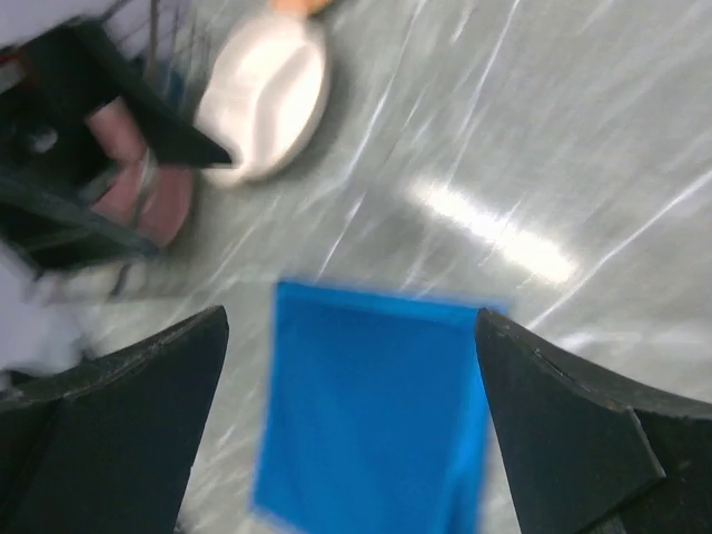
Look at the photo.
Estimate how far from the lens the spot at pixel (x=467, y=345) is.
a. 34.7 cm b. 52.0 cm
a
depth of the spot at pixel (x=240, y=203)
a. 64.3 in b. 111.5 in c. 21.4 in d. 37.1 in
c
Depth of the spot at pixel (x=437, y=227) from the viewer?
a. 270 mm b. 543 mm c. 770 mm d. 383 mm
d
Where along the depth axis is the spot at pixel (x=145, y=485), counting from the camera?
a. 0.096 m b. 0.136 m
a
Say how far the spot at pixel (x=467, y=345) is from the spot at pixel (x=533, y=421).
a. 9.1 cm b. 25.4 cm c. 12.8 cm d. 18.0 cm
b
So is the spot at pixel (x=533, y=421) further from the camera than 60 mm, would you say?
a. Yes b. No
a
